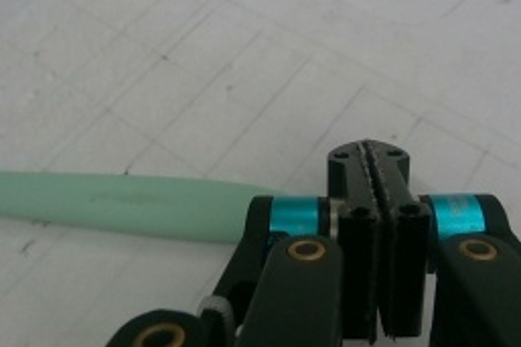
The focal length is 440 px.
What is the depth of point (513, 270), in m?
0.063
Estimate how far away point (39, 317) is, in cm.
10.4
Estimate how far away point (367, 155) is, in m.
0.096
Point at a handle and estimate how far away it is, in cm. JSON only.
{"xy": [71, 195], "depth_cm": 11.8}
